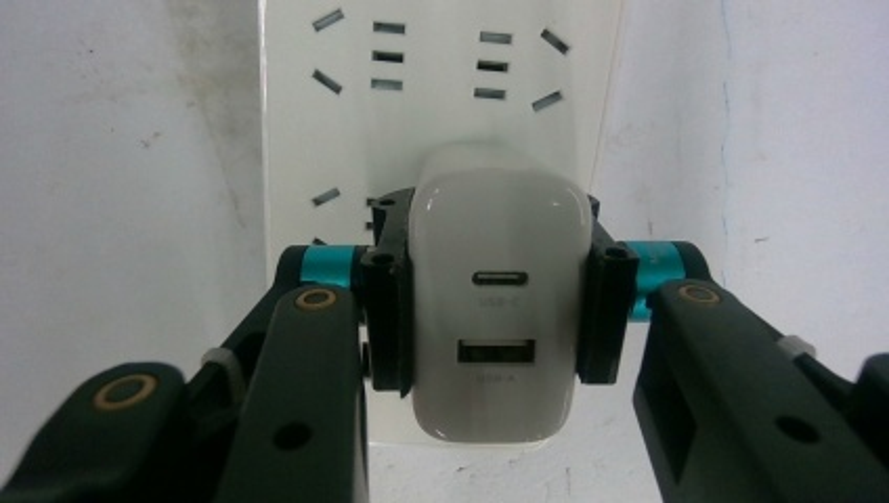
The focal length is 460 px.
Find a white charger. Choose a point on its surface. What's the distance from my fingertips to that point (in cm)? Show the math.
Where the fingertips would meet: at (479, 277), depth ≈ 11.2 cm
White charger: at (502, 214), depth ≈ 8.3 cm
Forward = object depth − fingertip depth = 8.3 − 11.2 = -2.9 cm
Right of the fingertips ≈ 0.2 cm
Down from the fingertips ≈ -1.3 cm
Distance = √(forward² + right² + down²) = √((-2.9)² + 0.2² + (-1.3)²) = 3.2 cm
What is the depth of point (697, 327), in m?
0.07
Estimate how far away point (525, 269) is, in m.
0.09
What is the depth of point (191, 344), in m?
0.16
